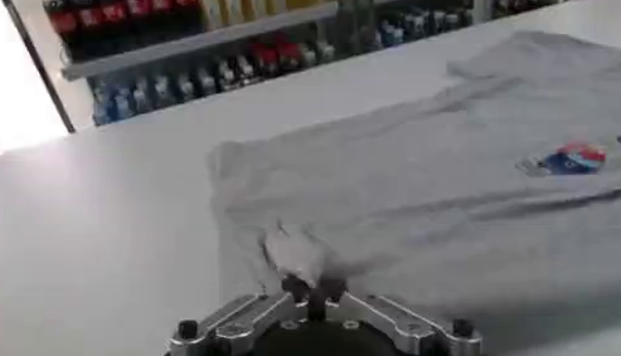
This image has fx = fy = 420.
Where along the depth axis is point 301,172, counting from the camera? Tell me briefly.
Roughly 41.7cm.
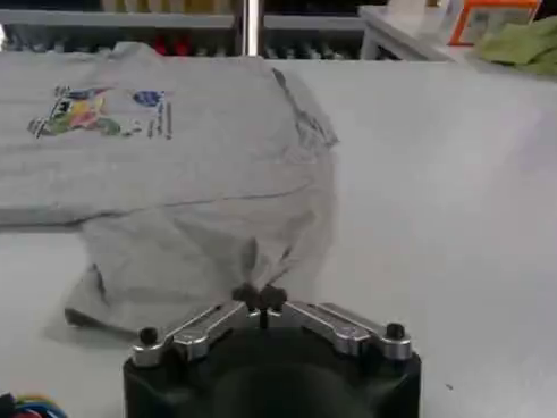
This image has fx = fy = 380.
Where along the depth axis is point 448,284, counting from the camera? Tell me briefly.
Roughly 26.1cm.
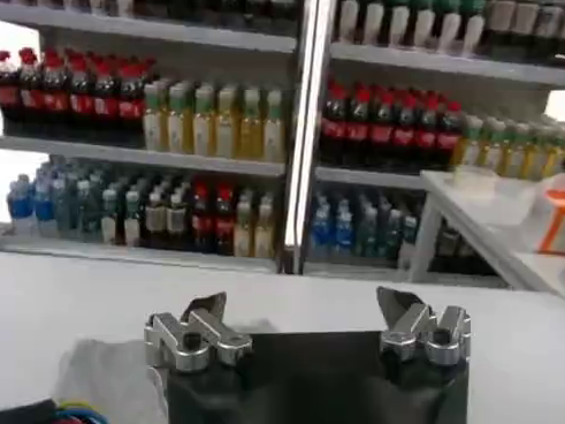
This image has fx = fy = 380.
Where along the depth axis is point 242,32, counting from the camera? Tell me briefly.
Roughly 105.9cm.
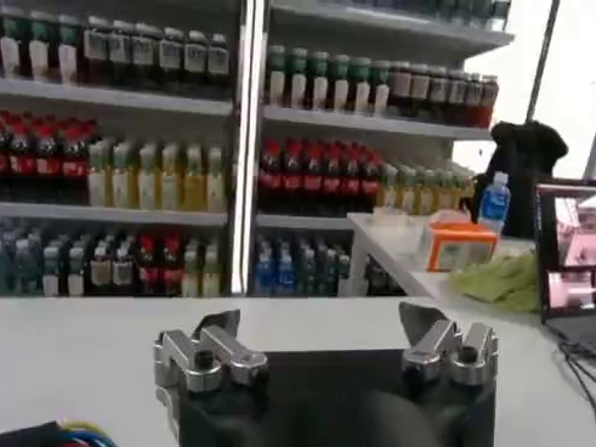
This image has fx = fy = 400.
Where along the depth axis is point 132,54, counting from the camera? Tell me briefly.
Roughly 124.6cm.
